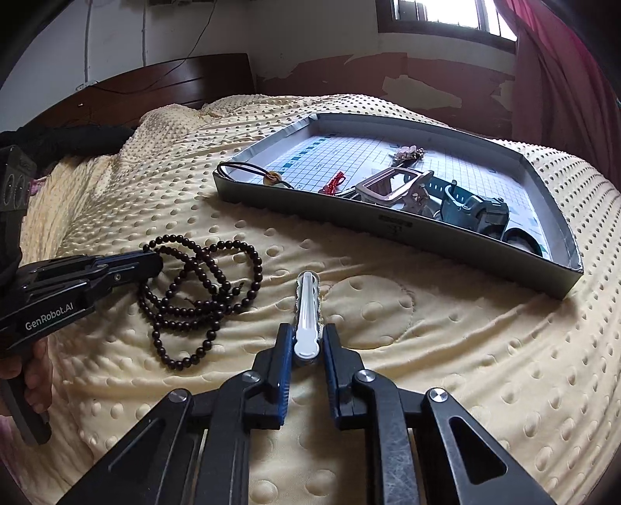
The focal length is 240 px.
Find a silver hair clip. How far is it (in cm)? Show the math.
Position in the image: (307, 307)
Edges: (295, 316), (321, 318)
Size in the image = sqrt((321 - 295)^2 + (318 - 316)^2) = 26 px
True size ≈ 1.4 cm
Distance = focal length * true size / size in the image = 240 * 1.4 / 26 = 12.9 cm
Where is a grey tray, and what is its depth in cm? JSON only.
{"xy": [388, 227], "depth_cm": 15.1}
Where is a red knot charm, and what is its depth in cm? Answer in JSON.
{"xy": [334, 183], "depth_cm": 21.7}
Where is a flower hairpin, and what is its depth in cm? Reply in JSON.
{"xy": [407, 152], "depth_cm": 24.1}
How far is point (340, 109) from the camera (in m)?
0.43
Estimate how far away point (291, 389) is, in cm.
9.8
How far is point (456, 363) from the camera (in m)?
0.09
